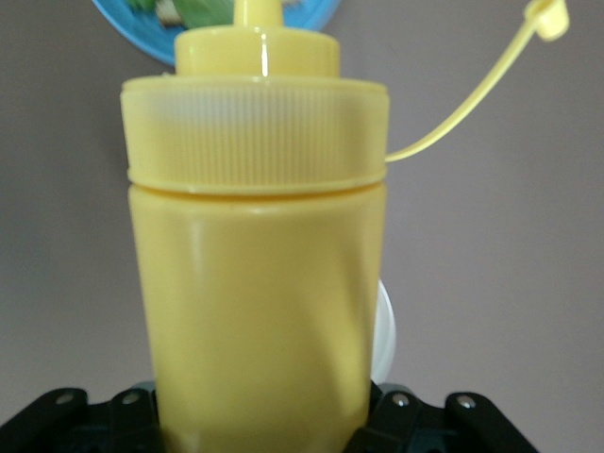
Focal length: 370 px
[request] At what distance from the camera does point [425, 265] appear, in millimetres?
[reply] approximately 351 millimetres
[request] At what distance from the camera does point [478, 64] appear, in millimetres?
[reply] approximately 310 millimetres
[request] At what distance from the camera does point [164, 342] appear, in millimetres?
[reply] approximately 84 millimetres
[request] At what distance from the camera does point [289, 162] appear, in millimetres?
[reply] approximately 69 millimetres
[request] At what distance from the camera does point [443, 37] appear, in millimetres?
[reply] approximately 302 millimetres
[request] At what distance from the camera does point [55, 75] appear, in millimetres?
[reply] approximately 287 millimetres
